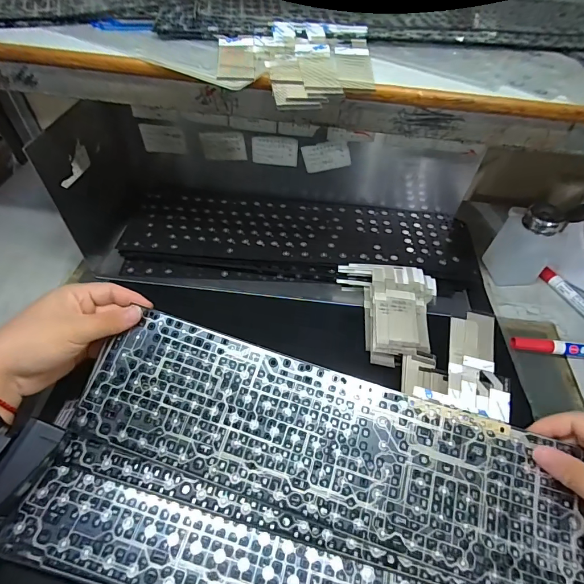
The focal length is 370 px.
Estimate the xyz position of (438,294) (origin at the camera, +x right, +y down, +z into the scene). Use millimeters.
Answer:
(178, 3, 452)

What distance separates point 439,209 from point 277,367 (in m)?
0.360

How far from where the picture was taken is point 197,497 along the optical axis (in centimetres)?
30.1

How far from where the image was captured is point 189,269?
477 mm

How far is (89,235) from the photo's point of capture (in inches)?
17.79

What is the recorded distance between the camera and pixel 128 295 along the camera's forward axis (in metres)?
0.367

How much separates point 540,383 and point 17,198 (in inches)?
28.91

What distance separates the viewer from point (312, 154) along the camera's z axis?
49.2cm

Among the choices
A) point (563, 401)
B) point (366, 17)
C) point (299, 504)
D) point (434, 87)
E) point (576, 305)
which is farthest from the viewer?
point (576, 305)

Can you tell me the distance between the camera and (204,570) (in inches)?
10.69

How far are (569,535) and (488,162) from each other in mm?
517

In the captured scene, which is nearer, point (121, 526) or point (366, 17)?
point (121, 526)

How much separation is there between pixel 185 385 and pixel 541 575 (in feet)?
1.035

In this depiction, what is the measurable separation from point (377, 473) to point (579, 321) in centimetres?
34.6

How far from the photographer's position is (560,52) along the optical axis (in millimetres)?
323

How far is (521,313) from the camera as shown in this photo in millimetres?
467

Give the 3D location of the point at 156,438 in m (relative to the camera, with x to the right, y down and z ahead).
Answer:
(-0.118, 0.127, 0.321)

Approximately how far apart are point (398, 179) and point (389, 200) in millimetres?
33

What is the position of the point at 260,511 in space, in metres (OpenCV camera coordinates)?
(-0.025, 0.175, 0.295)

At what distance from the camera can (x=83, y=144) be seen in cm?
42.1

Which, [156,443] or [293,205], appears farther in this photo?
[293,205]

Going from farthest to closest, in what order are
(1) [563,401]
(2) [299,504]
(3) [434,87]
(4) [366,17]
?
(1) [563,401] > (4) [366,17] > (2) [299,504] > (3) [434,87]

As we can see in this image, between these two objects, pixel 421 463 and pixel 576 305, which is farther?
pixel 576 305
